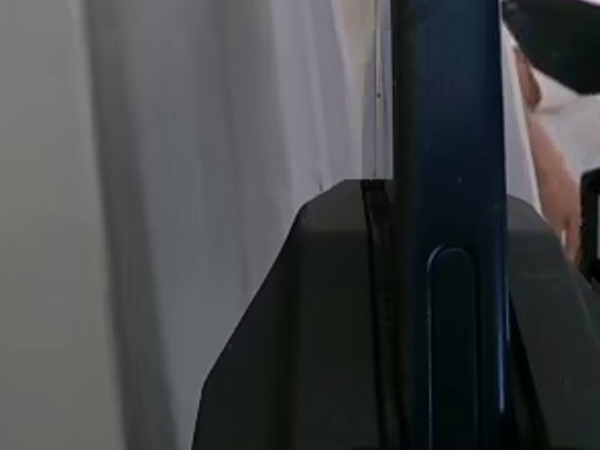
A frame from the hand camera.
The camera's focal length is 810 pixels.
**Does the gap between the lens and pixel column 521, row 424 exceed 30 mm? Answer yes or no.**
Yes

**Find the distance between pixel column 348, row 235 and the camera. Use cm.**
Maybe 7.7 cm.

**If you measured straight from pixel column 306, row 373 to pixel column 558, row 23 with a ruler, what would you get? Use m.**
I'd say 0.154 m.

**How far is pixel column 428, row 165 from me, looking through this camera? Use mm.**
It's about 63 mm away.

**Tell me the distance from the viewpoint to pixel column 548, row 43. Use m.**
0.195 m or so.

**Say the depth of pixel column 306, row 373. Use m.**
It's roughly 0.063 m from the lens.

